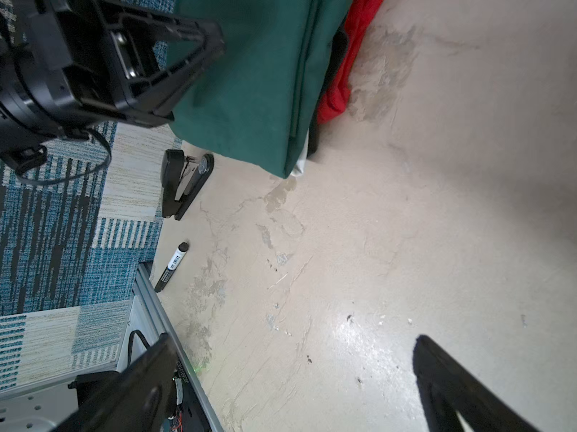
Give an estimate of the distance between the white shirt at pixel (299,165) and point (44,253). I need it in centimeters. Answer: 57.2
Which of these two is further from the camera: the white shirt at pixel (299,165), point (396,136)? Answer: white shirt at pixel (299,165)
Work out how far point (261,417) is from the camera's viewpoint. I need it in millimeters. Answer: 287
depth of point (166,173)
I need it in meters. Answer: 0.388
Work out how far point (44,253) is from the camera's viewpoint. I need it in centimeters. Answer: 49.7
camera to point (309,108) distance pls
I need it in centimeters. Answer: 21.1
